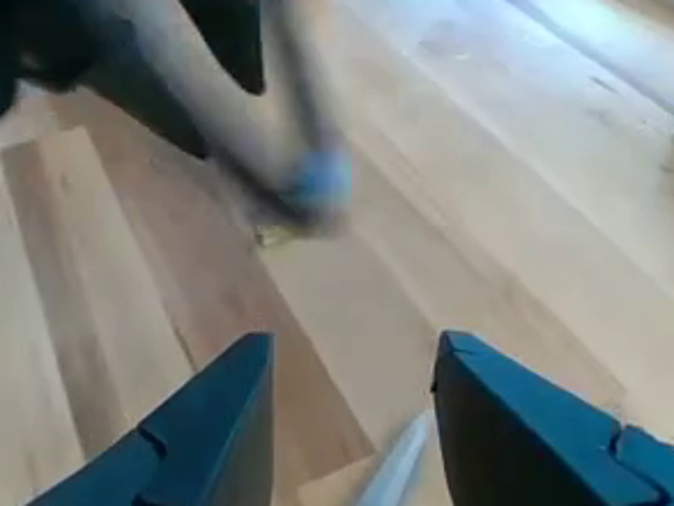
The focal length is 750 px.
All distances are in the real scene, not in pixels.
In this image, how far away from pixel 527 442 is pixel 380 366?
0.196 metres

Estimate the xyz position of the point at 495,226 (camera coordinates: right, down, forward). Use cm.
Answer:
(6.7, -1.1, 32.4)

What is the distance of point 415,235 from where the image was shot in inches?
12.59

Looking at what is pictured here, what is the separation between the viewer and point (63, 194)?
13.40 inches

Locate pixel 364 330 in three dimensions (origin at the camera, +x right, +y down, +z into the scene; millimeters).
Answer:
(10, 29, 283)

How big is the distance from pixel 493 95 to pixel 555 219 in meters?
0.098

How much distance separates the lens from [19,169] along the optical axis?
0.353 meters

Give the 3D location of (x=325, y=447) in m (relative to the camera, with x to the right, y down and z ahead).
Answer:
(-0.004, 0.064, 0.248)

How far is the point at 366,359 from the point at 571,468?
0.675ft

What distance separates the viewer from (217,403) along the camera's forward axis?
0.080 m

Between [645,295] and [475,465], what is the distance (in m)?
0.229

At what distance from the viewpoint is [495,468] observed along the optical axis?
3.33 inches

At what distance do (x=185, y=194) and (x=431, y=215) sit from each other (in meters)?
0.111

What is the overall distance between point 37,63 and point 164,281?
0.121 meters

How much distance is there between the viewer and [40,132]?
375 mm

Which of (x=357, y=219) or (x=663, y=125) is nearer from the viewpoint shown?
(x=357, y=219)

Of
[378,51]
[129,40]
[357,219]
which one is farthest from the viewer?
[378,51]

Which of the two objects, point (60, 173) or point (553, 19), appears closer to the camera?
point (60, 173)

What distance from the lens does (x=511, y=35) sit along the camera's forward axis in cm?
43.9

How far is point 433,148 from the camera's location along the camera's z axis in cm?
36.3

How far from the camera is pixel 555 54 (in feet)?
1.389

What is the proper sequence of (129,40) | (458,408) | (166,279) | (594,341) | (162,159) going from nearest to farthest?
(458,408), (129,40), (594,341), (166,279), (162,159)

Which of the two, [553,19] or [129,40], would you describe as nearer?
[129,40]
